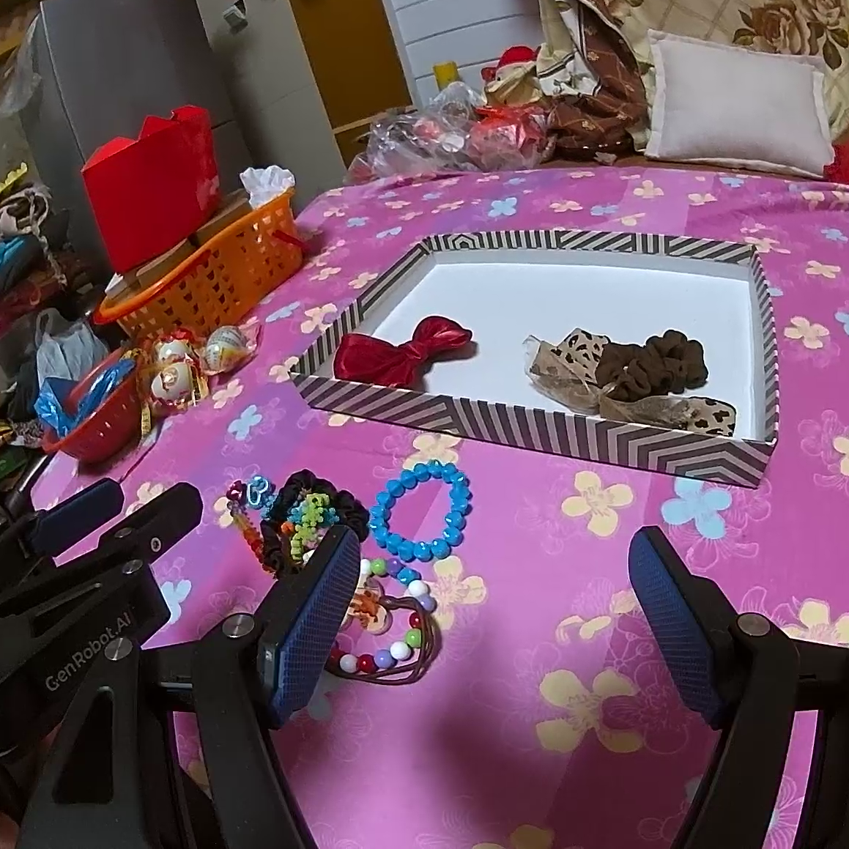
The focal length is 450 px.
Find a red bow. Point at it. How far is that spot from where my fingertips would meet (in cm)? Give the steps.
Where the fingertips would meet: at (491, 541), depth ≈ 12.9 cm
Red bow: at (363, 357), depth ≈ 32.4 cm
Ahead = object depth − fingertip depth = 32.4 − 12.9 = 19.5 cm
Right of the fingertips ≈ -9.2 cm
Down from the fingertips ≈ -8.0 cm
Total distance = √(ahead² + right² + down²) = √(19.5² + (-9.2)² + (-8.0)²) = 23.0 cm
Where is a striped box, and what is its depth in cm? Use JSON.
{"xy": [562, 434], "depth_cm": 23.6}
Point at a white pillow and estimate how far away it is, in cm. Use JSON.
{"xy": [729, 106], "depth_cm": 64.7}
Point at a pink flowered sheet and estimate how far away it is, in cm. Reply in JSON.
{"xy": [505, 731], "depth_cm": 15.6}
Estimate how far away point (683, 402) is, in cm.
22.9
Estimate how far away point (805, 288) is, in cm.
31.9
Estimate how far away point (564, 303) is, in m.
0.362
